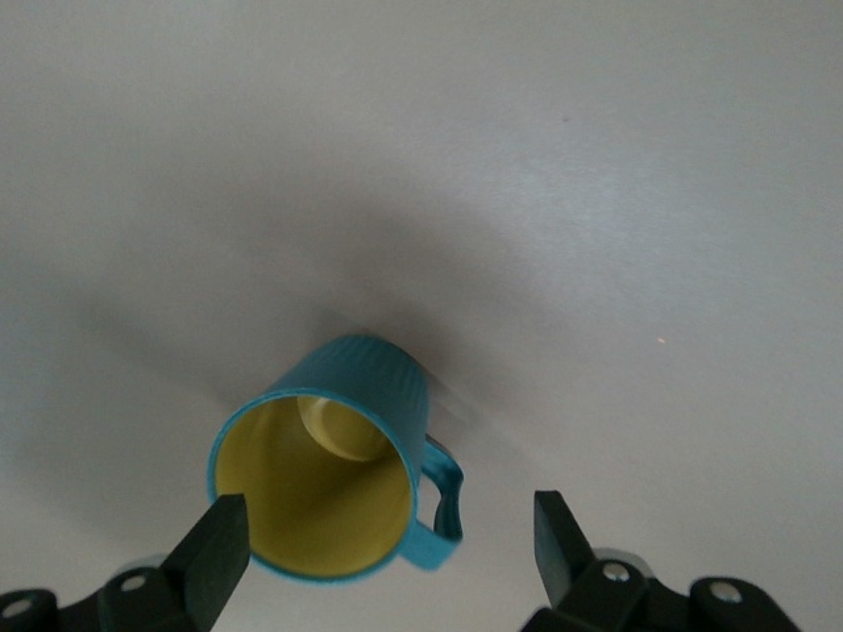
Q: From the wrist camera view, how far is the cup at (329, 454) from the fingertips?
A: About 0.132 m straight-line.
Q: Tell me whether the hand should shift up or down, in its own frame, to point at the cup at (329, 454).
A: The gripper should go down.
